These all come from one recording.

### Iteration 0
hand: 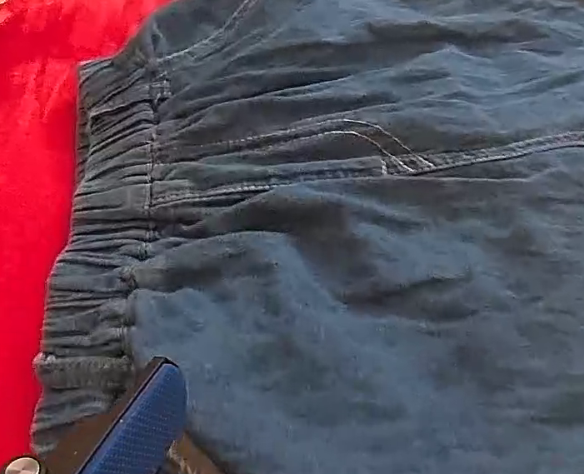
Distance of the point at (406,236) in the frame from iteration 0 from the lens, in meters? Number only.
0.173


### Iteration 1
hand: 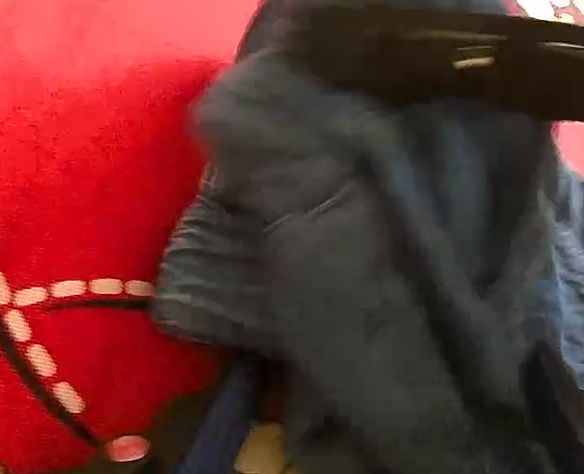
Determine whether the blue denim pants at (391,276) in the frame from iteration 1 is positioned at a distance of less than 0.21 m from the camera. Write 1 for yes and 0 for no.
1

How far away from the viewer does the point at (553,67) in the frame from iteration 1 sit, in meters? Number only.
0.074

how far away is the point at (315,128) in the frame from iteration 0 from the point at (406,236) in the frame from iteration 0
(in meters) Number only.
0.061

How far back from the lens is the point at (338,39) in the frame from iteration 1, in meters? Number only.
0.095

